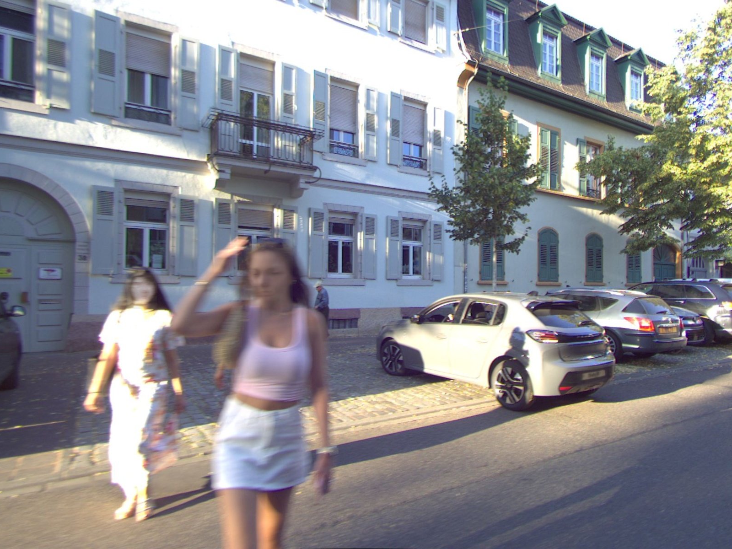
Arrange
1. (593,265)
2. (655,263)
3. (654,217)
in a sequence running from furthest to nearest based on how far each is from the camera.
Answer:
(655,263) > (593,265) > (654,217)

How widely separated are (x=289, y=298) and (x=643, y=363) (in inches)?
365

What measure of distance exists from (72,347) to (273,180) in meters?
6.10

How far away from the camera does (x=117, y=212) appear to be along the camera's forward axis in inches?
406

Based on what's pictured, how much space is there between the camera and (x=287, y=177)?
12.4 m

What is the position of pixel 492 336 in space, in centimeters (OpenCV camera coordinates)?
(167, 78, 595)

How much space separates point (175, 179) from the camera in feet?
35.9

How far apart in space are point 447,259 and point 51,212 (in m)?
11.3

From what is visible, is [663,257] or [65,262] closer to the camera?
[65,262]

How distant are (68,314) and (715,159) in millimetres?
20079

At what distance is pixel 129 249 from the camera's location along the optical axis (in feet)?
37.2

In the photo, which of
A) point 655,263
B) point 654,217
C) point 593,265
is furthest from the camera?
point 655,263

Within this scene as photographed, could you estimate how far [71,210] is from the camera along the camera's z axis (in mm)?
9857

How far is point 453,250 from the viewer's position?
51.4 feet

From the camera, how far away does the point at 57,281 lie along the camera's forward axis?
993 cm

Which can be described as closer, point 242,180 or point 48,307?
point 48,307

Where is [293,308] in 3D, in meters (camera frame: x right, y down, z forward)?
(-0.31, 0.14, 1.96)

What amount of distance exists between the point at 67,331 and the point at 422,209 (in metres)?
10.4

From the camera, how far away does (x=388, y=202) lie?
1426 cm

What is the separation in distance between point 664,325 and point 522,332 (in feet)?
18.3

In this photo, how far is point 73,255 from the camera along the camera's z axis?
32.4 ft

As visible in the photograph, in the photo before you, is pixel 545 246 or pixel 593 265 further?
pixel 593 265

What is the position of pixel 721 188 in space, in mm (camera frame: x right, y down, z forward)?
(11544, -2673, 14684)
